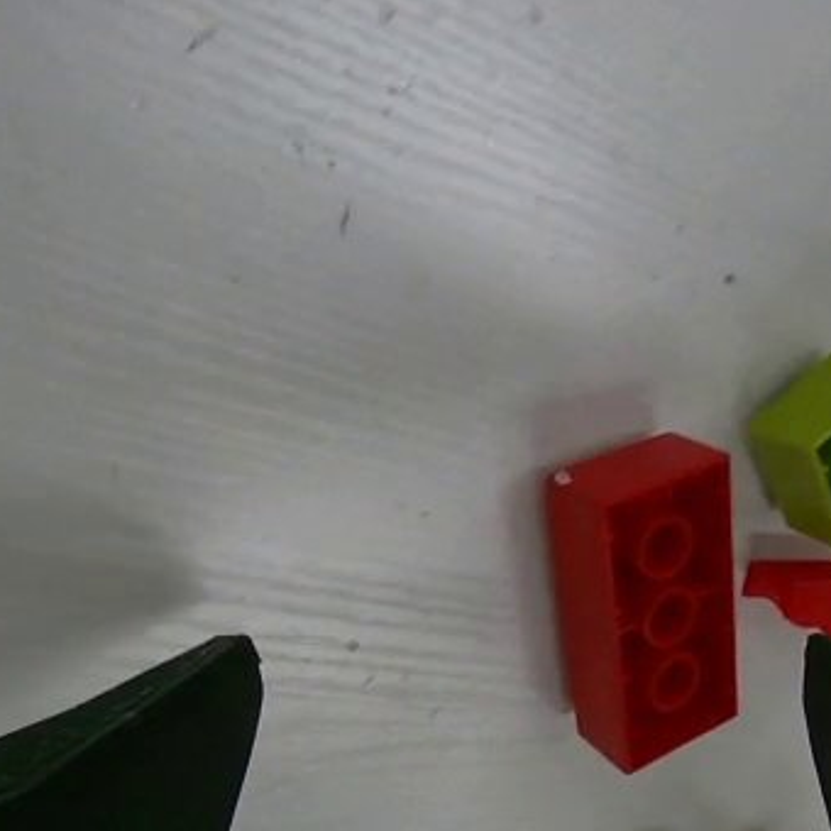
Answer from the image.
Q: Centring the long red lego at (639, 514) horizontally in the frame: does it need to travel right or left?
A: Left.
Q: is the long red lego at (639, 514) more than 6 cm across
A: No.
